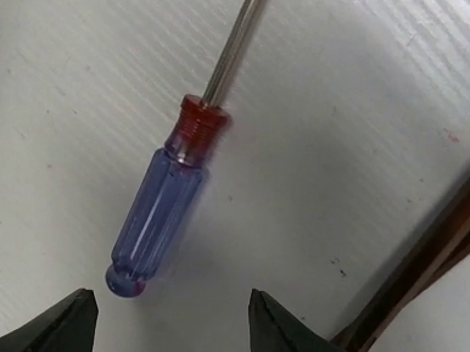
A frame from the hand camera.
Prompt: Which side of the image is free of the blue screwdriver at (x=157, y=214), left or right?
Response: right

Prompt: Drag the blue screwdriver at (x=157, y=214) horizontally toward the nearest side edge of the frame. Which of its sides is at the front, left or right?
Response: left

